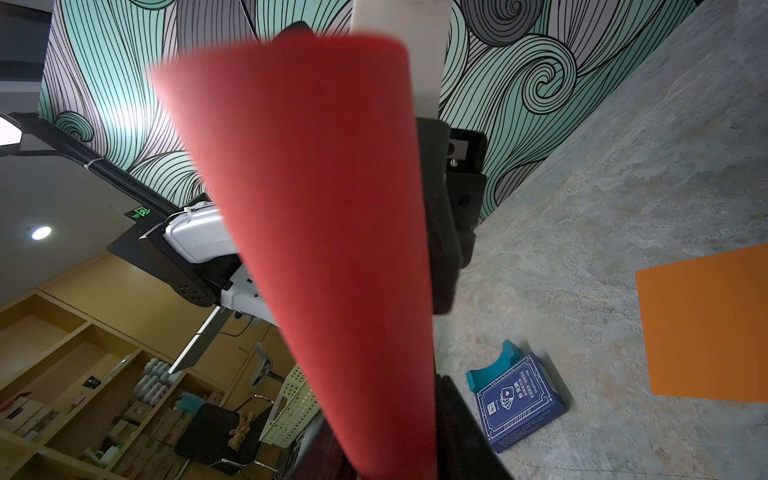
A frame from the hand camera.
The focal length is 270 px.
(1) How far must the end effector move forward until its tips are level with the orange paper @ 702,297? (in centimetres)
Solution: 12.1 cm.
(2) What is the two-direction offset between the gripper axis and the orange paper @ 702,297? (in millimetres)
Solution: 262 mm right; 56 mm down.
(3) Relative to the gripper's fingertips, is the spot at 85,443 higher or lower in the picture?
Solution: Lower.
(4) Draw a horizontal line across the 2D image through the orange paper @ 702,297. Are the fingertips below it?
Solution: Yes.
